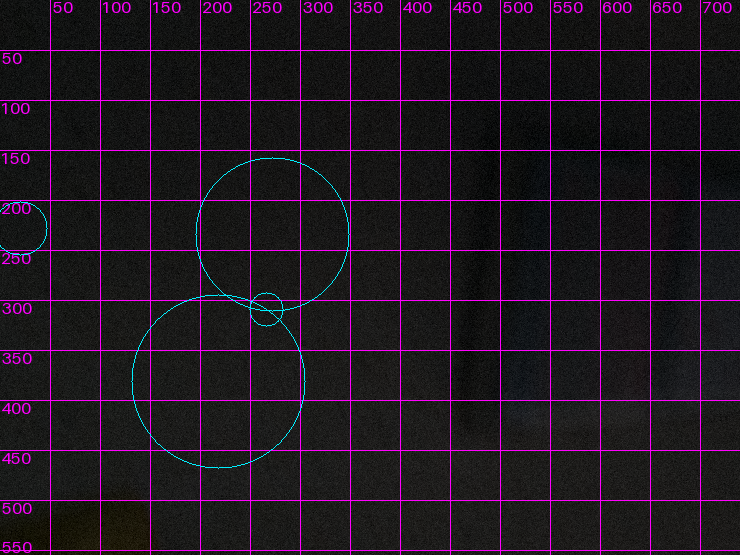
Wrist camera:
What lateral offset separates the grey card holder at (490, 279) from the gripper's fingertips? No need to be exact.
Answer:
Right: 1 centimetre.
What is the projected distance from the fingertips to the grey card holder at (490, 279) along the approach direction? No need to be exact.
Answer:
12 centimetres.
